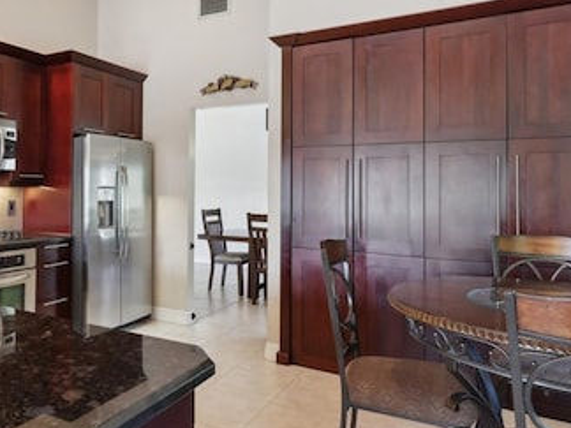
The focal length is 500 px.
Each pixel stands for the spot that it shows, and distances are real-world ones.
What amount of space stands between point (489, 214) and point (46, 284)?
3249 mm

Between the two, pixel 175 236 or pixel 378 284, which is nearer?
pixel 378 284

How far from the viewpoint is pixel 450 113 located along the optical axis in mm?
3479

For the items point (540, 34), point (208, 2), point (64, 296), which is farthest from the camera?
point (208, 2)

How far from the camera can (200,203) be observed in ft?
31.2

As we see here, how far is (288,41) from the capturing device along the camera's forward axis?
3836 mm

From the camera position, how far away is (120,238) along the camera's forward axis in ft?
14.5

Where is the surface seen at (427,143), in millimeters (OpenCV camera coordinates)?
(889, -467, 3522)

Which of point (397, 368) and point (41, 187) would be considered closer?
point (397, 368)

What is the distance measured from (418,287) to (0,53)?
3.65 m

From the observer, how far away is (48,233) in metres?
4.16

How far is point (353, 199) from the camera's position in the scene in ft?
12.1

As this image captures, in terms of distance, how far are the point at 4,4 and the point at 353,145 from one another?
11.2 ft

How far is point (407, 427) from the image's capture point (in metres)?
3.02

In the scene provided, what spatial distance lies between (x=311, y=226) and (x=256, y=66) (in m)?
1.70

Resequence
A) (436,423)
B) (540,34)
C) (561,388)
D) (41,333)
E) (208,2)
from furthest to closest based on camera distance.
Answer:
(208,2)
(540,34)
(436,423)
(561,388)
(41,333)

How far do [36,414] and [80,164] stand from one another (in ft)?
12.0

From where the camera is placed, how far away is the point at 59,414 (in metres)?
0.74

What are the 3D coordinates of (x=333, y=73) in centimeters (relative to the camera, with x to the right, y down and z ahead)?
(32, -102, 373)

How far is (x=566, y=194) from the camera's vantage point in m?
3.26

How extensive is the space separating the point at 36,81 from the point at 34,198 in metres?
1.05

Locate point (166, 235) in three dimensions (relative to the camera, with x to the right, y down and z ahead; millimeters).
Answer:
(-1219, 212, 4947)
